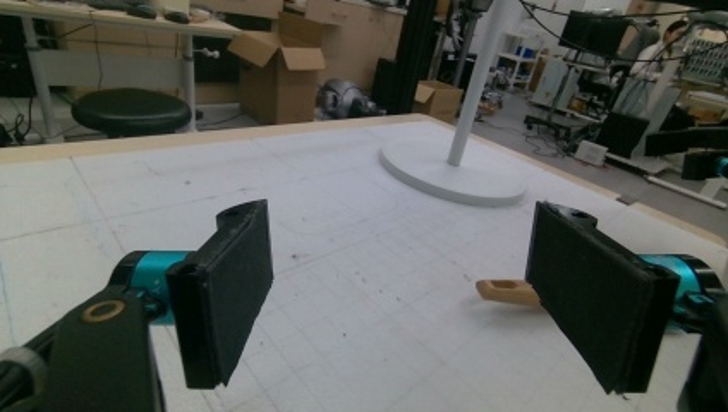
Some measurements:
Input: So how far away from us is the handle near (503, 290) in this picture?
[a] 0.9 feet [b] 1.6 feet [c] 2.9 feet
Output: [a] 0.9 feet
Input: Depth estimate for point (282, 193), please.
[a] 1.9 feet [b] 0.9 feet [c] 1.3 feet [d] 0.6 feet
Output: [c] 1.3 feet
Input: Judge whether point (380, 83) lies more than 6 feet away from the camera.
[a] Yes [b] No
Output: [a] Yes
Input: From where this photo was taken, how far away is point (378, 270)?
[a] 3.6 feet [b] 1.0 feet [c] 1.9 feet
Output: [b] 1.0 feet
